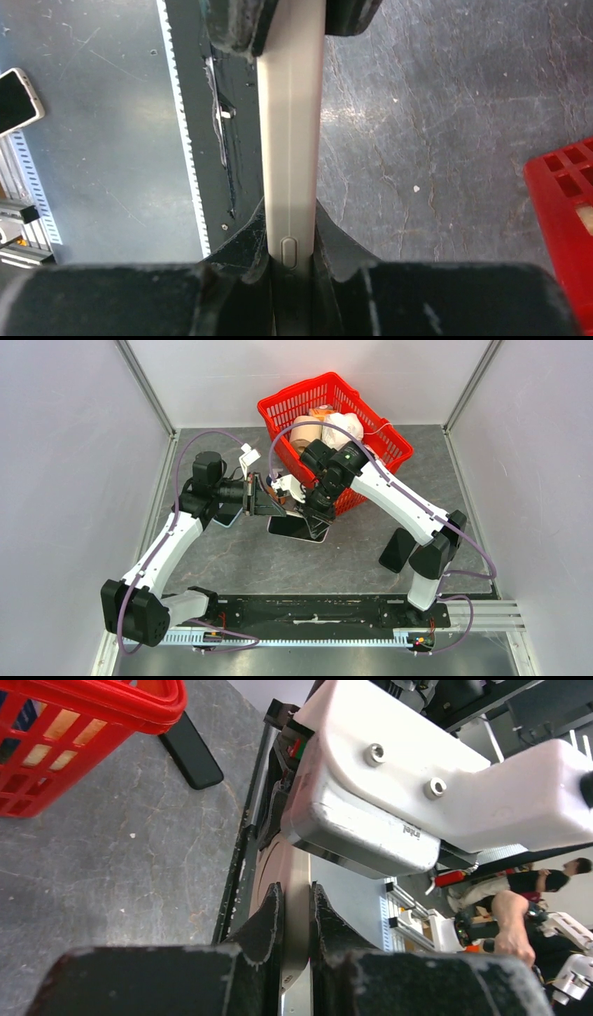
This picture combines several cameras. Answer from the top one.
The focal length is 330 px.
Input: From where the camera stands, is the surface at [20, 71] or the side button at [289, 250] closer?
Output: The side button at [289, 250].
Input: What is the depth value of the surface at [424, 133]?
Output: 33.1 centimetres.
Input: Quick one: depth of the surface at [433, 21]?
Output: 29.3 centimetres.
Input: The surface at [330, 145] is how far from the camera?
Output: 37.2 centimetres.
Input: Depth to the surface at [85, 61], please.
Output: 45.1 centimetres.
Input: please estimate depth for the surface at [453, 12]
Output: 28.5 centimetres.
